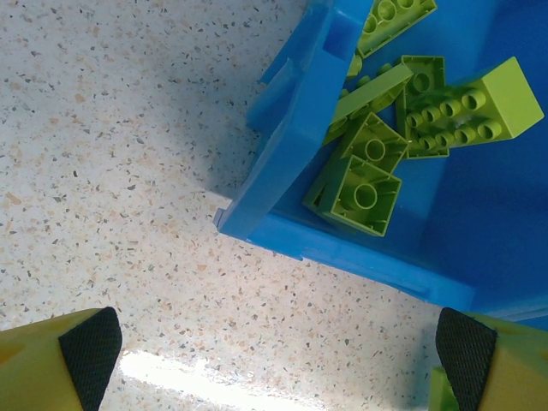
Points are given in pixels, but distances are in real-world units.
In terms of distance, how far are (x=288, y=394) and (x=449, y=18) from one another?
274mm

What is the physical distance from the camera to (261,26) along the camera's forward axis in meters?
0.20

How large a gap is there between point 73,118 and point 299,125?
14.0 cm

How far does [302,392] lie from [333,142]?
0.16m

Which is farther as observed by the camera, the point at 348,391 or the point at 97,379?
the point at 348,391

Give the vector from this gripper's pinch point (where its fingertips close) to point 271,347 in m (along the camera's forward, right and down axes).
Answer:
(0.115, -0.003, 0.055)

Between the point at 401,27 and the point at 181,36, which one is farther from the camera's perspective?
the point at 401,27

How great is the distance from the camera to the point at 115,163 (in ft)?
0.59

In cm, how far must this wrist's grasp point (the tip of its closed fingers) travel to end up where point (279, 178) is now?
4.4

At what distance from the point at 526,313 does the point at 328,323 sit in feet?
0.35

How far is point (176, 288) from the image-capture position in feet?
0.62

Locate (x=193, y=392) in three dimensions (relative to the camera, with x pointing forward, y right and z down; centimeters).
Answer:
(19.5, -4.8, 11.1)

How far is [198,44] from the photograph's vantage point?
0.19 meters

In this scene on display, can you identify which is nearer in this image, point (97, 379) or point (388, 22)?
point (97, 379)

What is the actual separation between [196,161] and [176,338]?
4.05 inches

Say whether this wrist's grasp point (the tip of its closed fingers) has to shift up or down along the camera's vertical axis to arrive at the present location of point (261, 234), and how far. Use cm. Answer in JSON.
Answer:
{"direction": "up", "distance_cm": 2.2}

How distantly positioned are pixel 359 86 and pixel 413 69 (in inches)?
1.74

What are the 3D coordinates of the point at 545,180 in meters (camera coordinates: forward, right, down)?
(0.168, 0.139, -0.013)

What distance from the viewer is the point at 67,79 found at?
0.17 meters

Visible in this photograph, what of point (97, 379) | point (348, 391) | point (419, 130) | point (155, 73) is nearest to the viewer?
point (97, 379)

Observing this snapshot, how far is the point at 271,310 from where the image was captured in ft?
0.68

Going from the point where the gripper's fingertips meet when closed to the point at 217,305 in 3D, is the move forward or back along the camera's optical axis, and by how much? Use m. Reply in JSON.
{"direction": "forward", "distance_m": 0.104}

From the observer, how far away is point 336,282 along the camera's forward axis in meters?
0.22

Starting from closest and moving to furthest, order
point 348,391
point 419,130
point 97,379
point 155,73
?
point 97,379 → point 155,73 → point 419,130 → point 348,391

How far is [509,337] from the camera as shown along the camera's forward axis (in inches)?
2.83

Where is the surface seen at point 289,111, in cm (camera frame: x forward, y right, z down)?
(9.2, 0.4, -2.6)

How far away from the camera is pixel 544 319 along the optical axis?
0.531ft
